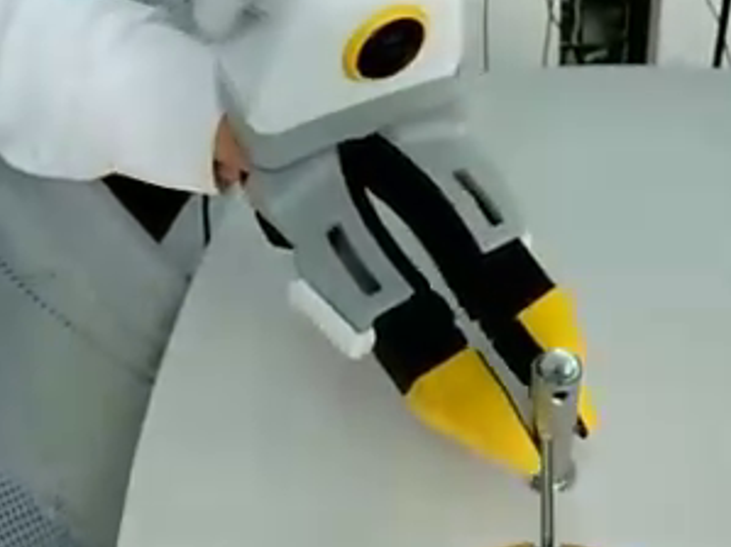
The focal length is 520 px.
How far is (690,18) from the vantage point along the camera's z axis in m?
1.58

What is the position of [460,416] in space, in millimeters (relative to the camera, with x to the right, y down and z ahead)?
(27, 41, 145)

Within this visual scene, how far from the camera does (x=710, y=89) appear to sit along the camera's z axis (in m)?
0.41

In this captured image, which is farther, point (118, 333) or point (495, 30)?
point (495, 30)

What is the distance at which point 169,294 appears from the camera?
1.008ft

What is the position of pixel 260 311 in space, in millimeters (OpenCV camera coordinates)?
(-57, 19, 278)

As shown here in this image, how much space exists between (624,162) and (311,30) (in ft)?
0.90

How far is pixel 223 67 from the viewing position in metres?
0.16

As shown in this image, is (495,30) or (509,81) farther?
(495,30)

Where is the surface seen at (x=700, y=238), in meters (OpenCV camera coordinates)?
(0.183, -0.023, 0.247)

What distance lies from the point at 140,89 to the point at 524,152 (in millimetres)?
261

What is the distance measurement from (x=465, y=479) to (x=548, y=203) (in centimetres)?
18.5

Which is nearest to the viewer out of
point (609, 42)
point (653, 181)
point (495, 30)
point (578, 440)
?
point (578, 440)

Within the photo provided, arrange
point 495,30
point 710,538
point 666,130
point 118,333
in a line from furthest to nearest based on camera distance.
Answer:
point 495,30
point 666,130
point 118,333
point 710,538

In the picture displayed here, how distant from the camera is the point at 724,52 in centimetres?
156.2

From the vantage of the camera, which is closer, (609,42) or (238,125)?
(238,125)

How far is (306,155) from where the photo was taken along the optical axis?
167mm

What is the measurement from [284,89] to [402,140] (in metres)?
0.06

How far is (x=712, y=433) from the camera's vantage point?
0.524 feet

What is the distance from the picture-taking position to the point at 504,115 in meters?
0.41

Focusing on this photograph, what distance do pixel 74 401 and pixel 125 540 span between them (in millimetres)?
83

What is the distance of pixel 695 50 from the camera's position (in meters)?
1.65

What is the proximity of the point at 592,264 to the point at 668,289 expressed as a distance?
0.136 feet
